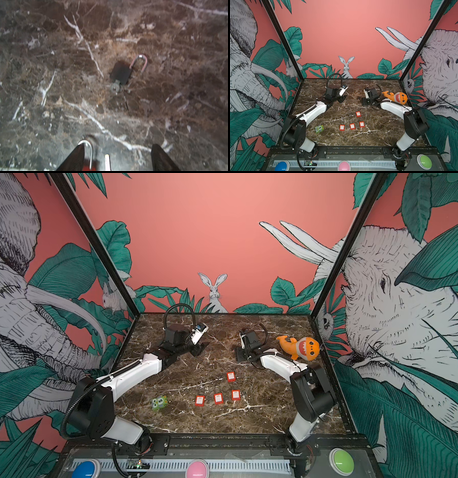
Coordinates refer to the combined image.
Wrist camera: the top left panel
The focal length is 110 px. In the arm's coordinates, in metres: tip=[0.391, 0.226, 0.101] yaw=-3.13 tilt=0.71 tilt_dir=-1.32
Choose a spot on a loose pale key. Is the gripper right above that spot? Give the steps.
Loose pale key: pixel (107, 165)
Going straight down, the gripper lands at: (126, 132)
Gap right in the image ≈ -0.033 m
Gap up in the image ≈ -0.048 m
Image right, in the arm's axes = (cos(yaw), sin(yaw)) = (cos(-3.13), sin(-3.13)) = (-1.000, -0.012)
Image up, in the arm's axes = (-sin(yaw), cos(yaw)) = (0.012, -1.000)
Move = gap right × image right + gap up × image up = -0.033 × (-1.000, -0.012) + (-0.048) × (0.012, -1.000) = (0.032, 0.048) m
Target = tip + move = (0.391, 0.226) + (0.032, 0.048) = (0.423, 0.274) m
Distance to move = √(0.032² + 0.048²) = 0.058 m
Lined up (within 0.02 m)? 0.058 ≥ 0.02, so no
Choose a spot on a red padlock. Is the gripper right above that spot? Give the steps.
Red padlock: pixel (88, 170)
Going straight down, the gripper lands at: (126, 132)
Gap right in the image ≈ -0.061 m
Gap up in the image ≈ -0.052 m
Image right, in the arm's axes = (cos(yaw), sin(yaw)) = (cos(-3.13), sin(-3.13)) = (-1.000, -0.012)
Image up, in the arm's axes = (-sin(yaw), cos(yaw)) = (0.012, -1.000)
Move = gap right × image right + gap up × image up = -0.061 × (-1.000, -0.012) + (-0.052) × (0.012, -1.000) = (0.060, 0.053) m
Target = tip + move = (0.391, 0.226) + (0.060, 0.053) = (0.451, 0.279) m
Distance to move = √(0.060² + 0.053²) = 0.080 m
Lined up (within 0.02 m)? 0.080 ≥ 0.02, so no
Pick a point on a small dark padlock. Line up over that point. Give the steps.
Small dark padlock: pixel (121, 71)
Going straight down, the gripper lands at: (126, 132)
Gap right in the image ≈ -0.005 m
Gap up in the image ≈ 0.097 m
Image right, in the arm's axes = (cos(yaw), sin(yaw)) = (cos(-3.13), sin(-3.13)) = (-1.000, -0.012)
Image up, in the arm's axes = (-sin(yaw), cos(yaw)) = (0.012, -1.000)
Move = gap right × image right + gap up × image up = -0.005 × (-1.000, -0.012) + 0.097 × (0.012, -1.000) = (0.006, -0.097) m
Target = tip + move = (0.391, 0.226) + (0.006, -0.097) = (0.397, 0.129) m
Distance to move = √(0.006² + (-0.097)²) = 0.097 m
Lined up already (within 0.02 m)? 0.097 ≥ 0.02, so no
